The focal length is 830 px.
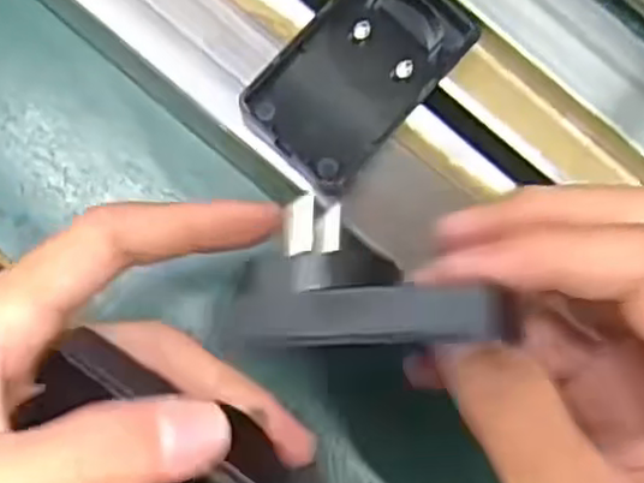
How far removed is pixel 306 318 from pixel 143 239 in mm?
52

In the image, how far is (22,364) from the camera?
207 millimetres

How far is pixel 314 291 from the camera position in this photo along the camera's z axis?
0.199 metres

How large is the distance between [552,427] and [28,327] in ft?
0.422

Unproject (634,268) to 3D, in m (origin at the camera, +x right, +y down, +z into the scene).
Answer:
(0.069, 0.006, 0.185)

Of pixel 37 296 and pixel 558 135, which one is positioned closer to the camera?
pixel 37 296

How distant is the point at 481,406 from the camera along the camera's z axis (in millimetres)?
197

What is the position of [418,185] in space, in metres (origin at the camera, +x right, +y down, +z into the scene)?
(0.032, -0.018, 0.278)

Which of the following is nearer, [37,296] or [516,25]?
[37,296]

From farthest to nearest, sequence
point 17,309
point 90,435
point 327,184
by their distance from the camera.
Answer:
point 327,184 → point 17,309 → point 90,435

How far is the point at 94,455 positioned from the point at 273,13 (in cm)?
16.4

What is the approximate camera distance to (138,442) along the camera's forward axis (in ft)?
0.604

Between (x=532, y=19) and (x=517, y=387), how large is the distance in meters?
0.135

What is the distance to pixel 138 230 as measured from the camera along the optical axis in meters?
0.219

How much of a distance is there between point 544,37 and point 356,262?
0.119 metres

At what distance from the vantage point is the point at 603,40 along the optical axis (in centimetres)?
27.8

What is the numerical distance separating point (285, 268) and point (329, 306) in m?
0.016

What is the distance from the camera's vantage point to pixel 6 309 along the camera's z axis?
7.93 inches

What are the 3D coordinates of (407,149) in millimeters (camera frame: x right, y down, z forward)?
(28, -30, 279)

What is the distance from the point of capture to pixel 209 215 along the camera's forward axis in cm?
22.4

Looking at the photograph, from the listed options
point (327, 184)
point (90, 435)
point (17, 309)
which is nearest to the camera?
point (90, 435)

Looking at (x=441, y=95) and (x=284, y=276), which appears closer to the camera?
(x=284, y=276)

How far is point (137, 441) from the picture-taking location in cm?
18.4
